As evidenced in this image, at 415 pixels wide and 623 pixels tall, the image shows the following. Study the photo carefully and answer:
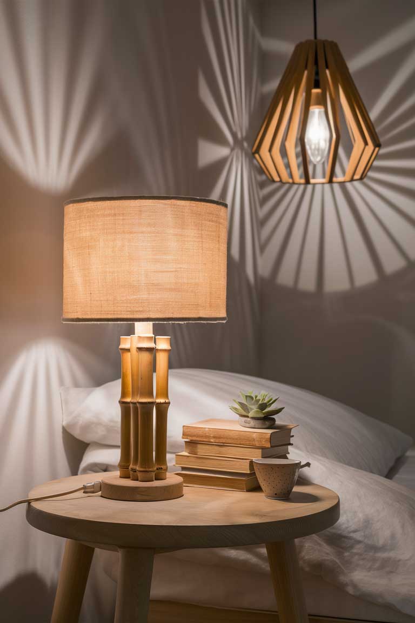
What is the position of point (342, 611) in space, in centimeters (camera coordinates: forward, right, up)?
(115, 22, -48)

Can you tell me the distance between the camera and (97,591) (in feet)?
4.91

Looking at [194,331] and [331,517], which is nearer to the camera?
[331,517]

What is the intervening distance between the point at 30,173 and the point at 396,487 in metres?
0.88

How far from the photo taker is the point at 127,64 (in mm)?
1734

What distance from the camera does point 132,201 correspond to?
106 cm

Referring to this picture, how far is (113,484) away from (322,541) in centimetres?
35

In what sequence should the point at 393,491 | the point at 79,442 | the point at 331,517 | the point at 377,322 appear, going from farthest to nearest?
the point at 377,322
the point at 79,442
the point at 393,491
the point at 331,517

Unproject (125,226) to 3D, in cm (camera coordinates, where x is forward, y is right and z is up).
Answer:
(106, -12, 12)

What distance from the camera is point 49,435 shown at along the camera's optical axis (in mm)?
1399

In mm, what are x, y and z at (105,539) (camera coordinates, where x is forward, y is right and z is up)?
(942, -133, -298)

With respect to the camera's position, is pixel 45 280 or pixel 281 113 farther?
pixel 281 113

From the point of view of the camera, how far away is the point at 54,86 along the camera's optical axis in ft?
4.63

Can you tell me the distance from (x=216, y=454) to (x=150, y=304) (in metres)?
0.30

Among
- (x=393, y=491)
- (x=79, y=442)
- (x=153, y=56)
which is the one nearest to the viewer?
(x=393, y=491)

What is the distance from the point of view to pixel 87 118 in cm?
154

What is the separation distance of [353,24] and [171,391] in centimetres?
210

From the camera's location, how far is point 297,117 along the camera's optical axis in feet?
6.87

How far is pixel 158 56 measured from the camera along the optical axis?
75.8 inches

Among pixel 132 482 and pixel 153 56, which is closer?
pixel 132 482

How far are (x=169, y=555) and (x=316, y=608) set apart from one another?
264mm

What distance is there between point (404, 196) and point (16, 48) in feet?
6.24

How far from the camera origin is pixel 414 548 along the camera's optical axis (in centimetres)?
113
